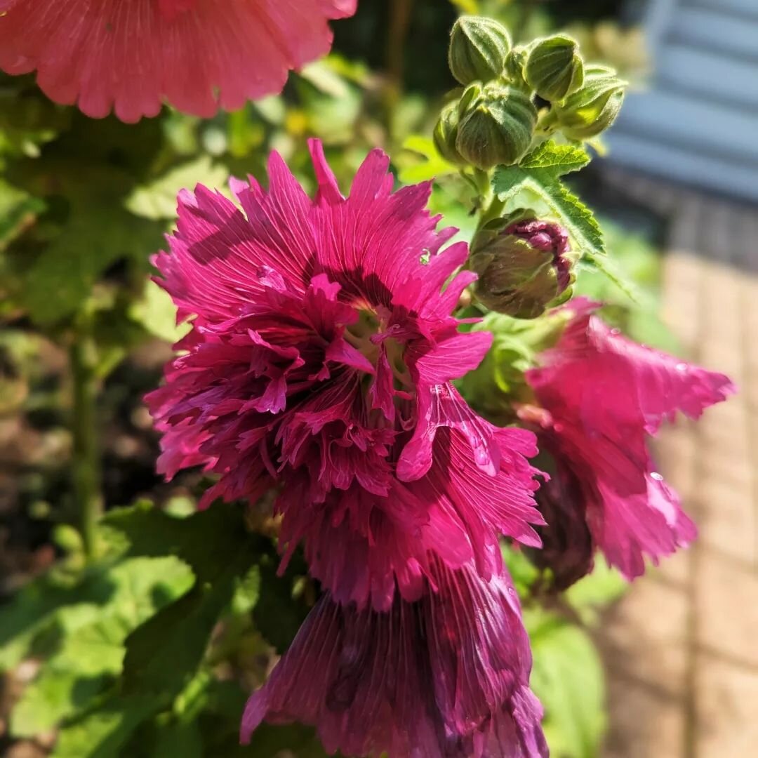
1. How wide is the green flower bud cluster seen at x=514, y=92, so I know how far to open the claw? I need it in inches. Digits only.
1.6
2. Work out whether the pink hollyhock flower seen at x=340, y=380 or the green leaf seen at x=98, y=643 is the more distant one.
green leaf
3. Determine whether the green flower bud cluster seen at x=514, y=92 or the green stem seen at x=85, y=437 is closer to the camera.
green flower bud cluster
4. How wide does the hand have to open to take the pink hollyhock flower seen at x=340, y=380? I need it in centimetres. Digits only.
7.9
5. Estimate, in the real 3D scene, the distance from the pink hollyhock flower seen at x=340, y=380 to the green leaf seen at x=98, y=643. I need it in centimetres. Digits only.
16.5
